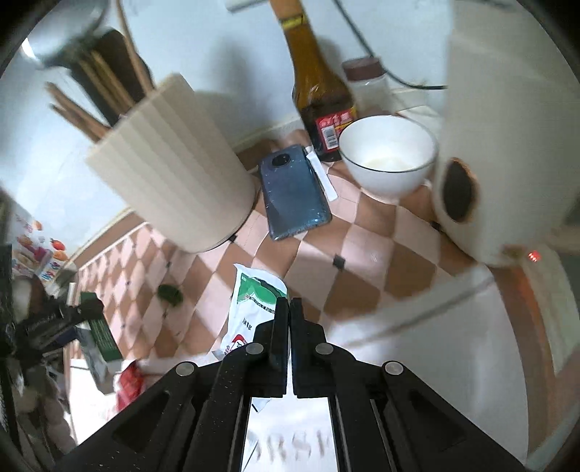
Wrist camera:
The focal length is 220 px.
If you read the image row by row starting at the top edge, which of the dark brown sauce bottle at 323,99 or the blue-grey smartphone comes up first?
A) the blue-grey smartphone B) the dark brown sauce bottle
B

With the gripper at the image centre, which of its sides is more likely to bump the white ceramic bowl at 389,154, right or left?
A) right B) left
A

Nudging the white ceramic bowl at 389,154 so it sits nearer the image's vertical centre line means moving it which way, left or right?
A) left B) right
A

